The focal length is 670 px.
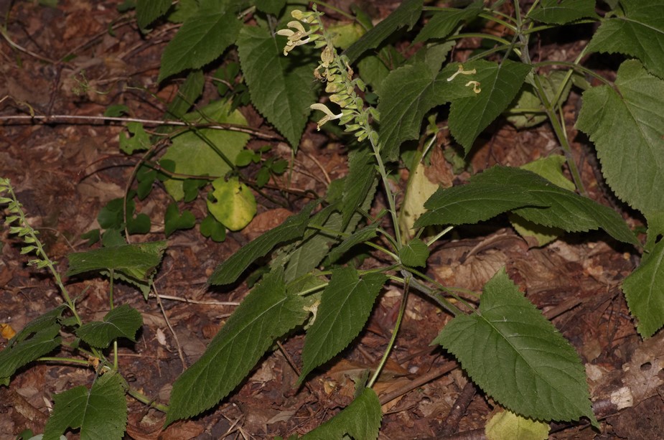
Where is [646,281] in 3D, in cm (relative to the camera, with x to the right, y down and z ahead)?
(129, 25, 273)

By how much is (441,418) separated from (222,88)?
2.26 meters

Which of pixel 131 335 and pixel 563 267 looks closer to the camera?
pixel 131 335

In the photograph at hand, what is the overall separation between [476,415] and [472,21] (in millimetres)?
2152

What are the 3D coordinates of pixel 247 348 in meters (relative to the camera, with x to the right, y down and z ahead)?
(-0.32, 0.48, 2.51)

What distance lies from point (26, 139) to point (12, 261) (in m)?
0.91

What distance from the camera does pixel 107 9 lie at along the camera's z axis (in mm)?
4641

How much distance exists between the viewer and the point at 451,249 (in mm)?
3402

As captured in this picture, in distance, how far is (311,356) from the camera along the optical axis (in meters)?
2.36

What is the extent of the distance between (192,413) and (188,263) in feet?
3.65

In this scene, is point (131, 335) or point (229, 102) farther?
point (229, 102)

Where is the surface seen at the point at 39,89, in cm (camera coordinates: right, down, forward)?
(-187, -83, 424)

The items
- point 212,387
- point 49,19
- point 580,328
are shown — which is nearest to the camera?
point 212,387

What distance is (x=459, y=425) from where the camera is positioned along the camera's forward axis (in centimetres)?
274

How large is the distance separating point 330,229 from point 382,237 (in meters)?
0.67

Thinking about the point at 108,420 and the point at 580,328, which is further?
the point at 580,328

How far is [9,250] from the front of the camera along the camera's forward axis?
11.4 feet

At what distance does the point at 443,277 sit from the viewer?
3.29 meters

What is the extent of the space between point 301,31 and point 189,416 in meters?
1.46

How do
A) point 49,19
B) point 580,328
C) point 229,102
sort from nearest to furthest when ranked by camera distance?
point 580,328 < point 229,102 < point 49,19

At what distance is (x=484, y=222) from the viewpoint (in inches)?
134

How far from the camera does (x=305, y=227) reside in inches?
102

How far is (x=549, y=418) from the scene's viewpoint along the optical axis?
229cm
